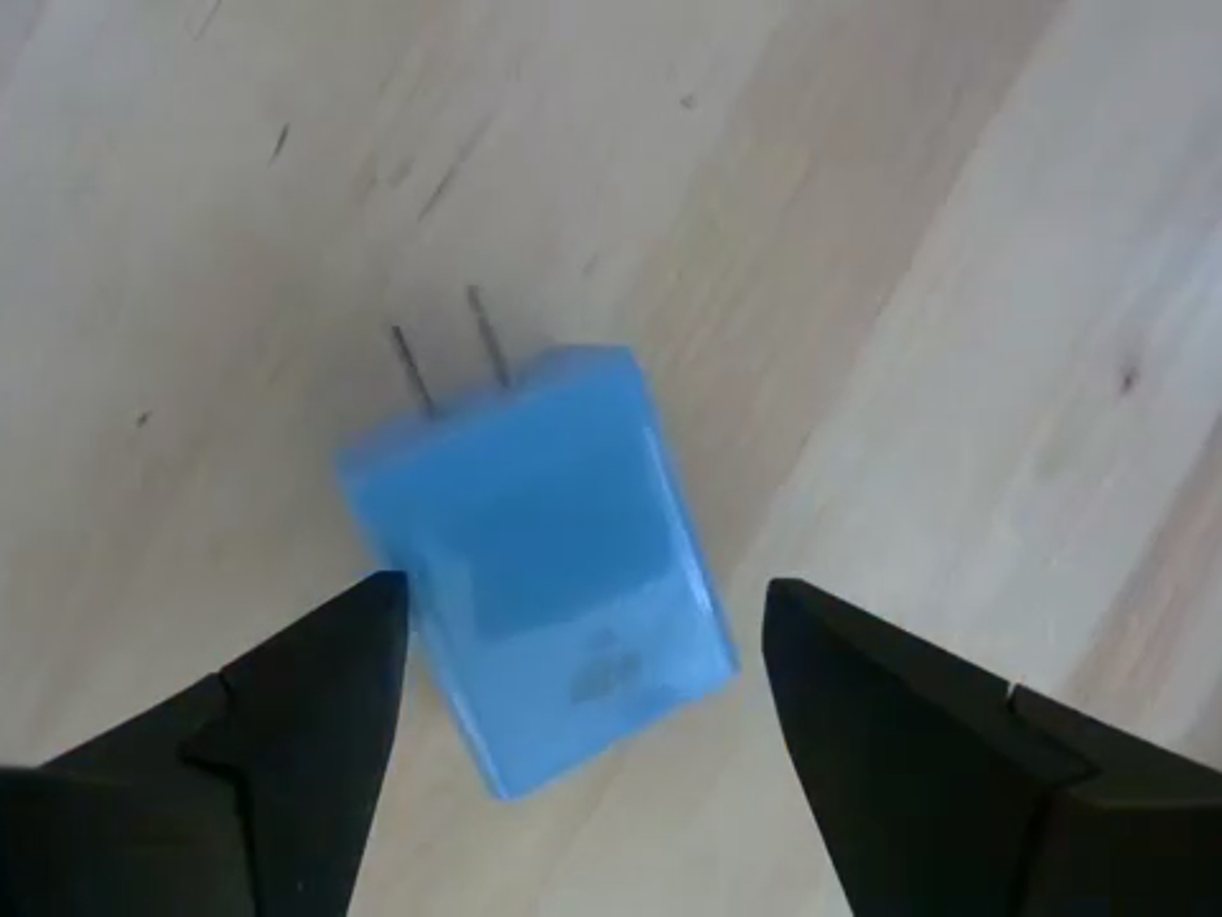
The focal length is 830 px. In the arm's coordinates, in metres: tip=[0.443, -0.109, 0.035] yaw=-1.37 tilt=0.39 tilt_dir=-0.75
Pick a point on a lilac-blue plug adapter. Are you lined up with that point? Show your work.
Lilac-blue plug adapter: pixel (540, 566)
Going straight down, the gripper lands at: (559, 594)
Gap right in the picture ≈ -0.002 m
Gap up in the picture ≈ 0.004 m
Picture right, in the arm's axes = (cos(yaw), sin(yaw)) = (cos(-1.37), sin(-1.37)) = (0.199, -0.980)
Picture up, in the arm's axes = (-sin(yaw), cos(yaw)) = (0.980, 0.199)
Move = gap right * picture right + gap up * picture up = -0.002 * (0.199, -0.980) + 0.004 * (0.980, 0.199) = (0.004, 0.003) m
Goal = tip + move = (0.443, -0.109) + (0.004, 0.003) = (0.447, -0.106) m
Distance to move = sqrt(0.004^2 + 0.003^2) = 0.005 m
Lined up (within 0.02 m)? 0.005 < 0.02, so yes
